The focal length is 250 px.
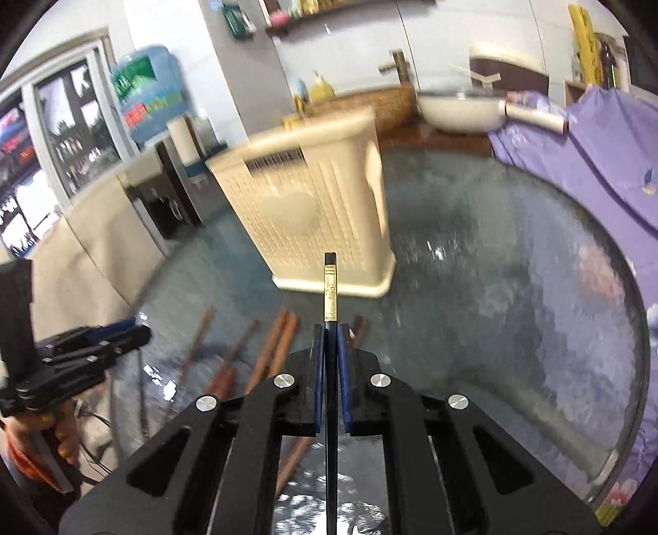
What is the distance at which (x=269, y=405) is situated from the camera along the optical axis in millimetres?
63

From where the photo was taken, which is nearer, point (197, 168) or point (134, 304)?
point (134, 304)

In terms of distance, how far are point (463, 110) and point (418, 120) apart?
0.938 ft

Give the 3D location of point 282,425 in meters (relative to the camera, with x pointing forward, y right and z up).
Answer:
(0.062, -0.013, -0.046)

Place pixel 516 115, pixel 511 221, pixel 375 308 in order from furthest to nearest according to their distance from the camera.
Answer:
pixel 516 115 > pixel 511 221 > pixel 375 308

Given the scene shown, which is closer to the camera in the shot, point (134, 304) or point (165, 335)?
point (165, 335)

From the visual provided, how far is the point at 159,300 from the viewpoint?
0.352 m

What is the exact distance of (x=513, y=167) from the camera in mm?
375

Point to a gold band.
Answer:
(330, 296)

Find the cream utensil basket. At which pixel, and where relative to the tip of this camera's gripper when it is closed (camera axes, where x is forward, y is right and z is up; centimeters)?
(313, 214), offset (7.2, -1.4, 7.7)

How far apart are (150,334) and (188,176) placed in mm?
766

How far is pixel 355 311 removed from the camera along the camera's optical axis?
23.6cm

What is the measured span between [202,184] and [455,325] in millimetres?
888

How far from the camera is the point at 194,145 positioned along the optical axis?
0.690 meters

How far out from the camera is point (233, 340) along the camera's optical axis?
247mm

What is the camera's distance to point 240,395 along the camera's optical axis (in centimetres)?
19.4

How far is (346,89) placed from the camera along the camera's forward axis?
931 mm

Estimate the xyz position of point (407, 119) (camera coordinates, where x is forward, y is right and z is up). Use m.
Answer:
(0.682, 0.249, 0.463)

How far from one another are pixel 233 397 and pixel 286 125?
3.516 feet
